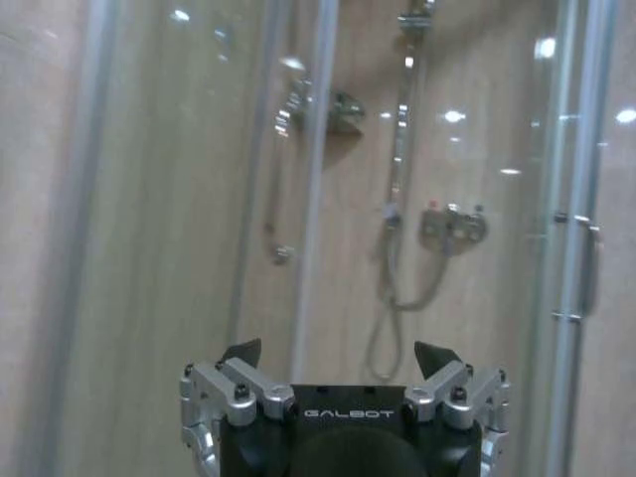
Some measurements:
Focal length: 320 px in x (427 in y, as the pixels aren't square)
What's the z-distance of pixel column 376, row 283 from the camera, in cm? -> 114.3
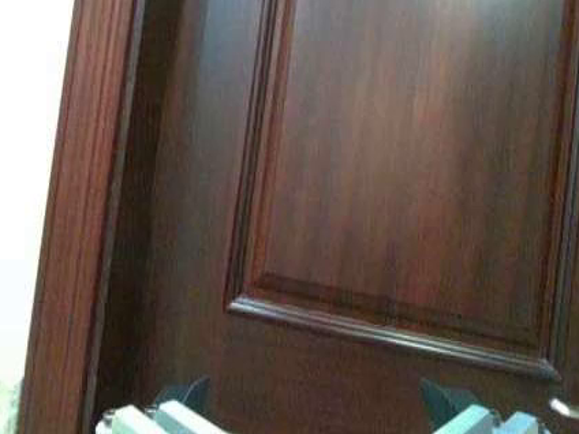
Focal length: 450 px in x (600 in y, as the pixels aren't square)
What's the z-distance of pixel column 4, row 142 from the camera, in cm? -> 51.9
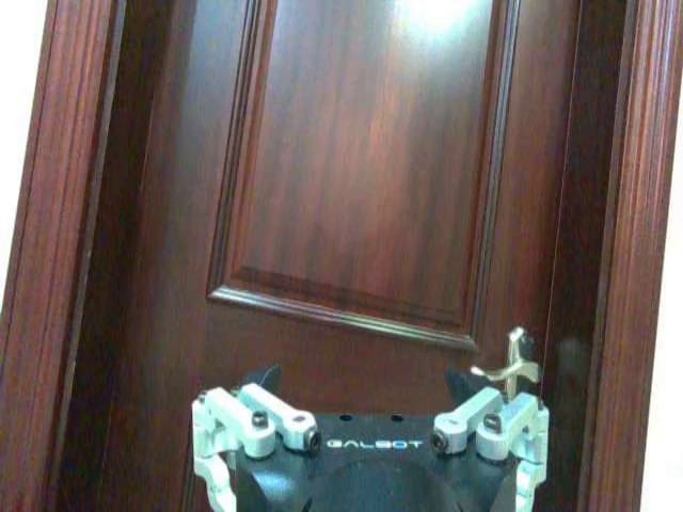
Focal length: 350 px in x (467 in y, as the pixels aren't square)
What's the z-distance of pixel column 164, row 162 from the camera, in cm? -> 52.0
